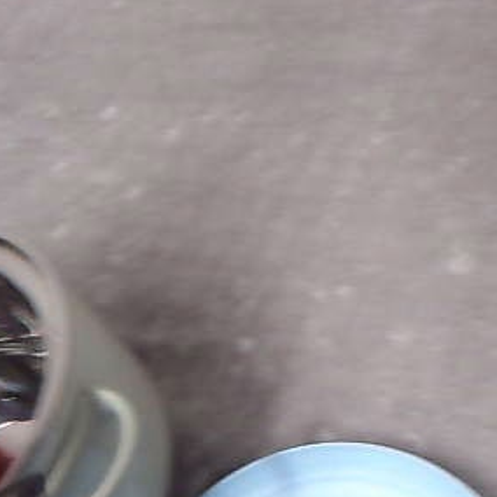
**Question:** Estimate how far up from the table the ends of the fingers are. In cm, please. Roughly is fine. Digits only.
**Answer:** 26

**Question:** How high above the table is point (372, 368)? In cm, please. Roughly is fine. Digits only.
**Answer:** 0

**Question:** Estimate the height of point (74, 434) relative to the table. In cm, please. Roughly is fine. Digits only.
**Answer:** 12

